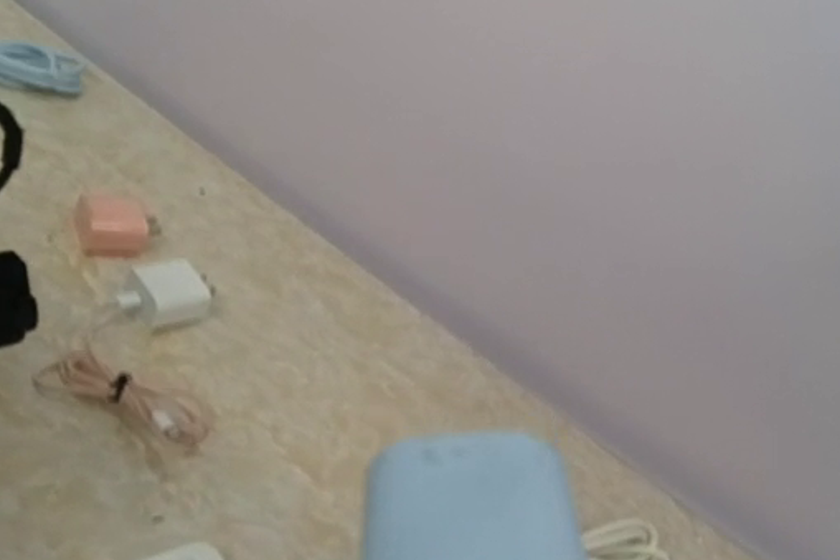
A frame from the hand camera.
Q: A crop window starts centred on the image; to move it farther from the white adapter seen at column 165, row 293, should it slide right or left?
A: right
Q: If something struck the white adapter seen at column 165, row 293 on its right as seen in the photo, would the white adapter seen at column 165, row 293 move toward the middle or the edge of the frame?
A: the edge
